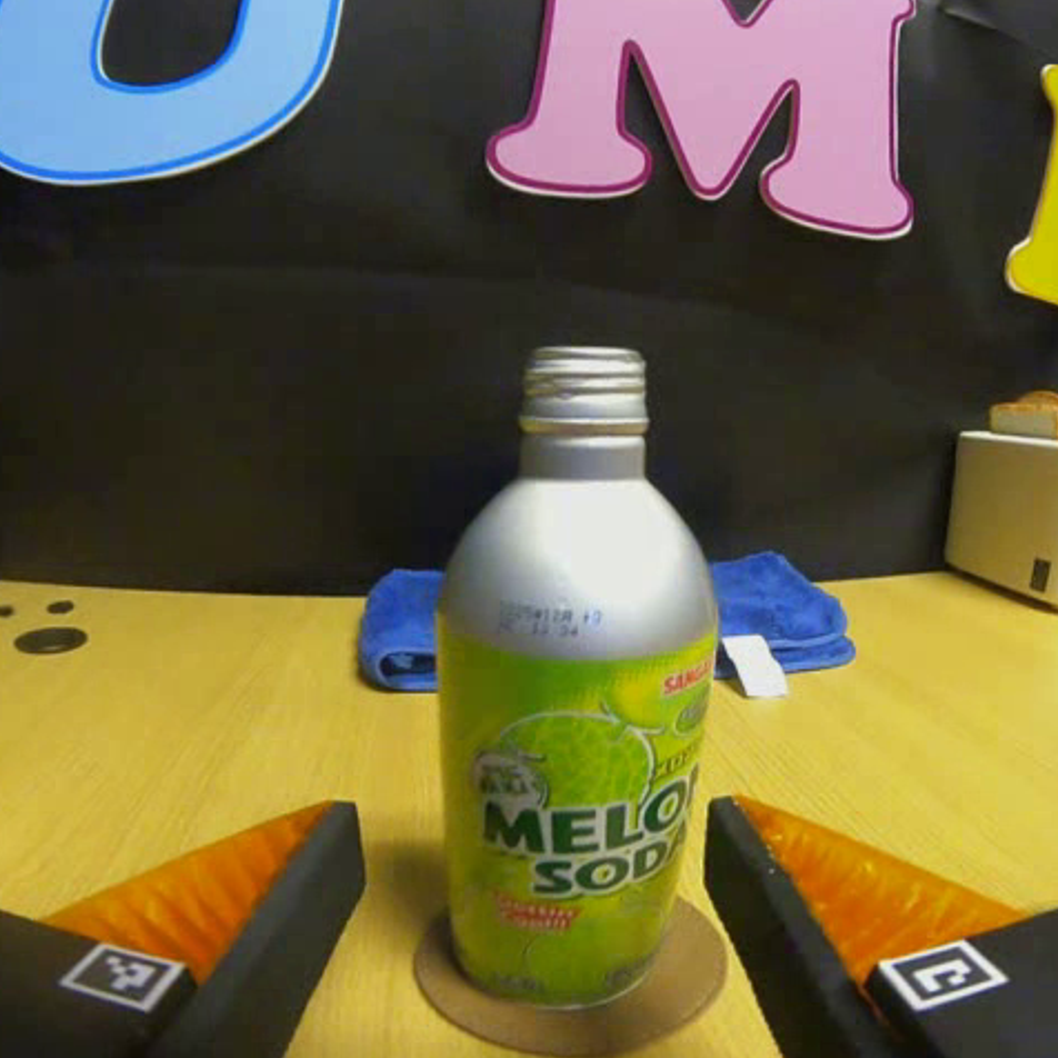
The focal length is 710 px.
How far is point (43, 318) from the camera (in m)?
0.404
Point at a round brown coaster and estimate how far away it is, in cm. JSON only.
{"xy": [670, 1003], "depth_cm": 15.4}
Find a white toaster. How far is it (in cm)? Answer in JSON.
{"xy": [1054, 498], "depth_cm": 49.0}
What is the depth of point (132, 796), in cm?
25.0
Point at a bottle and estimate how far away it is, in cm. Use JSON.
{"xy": [581, 625], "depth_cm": 13.3}
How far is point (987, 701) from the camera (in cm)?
34.9
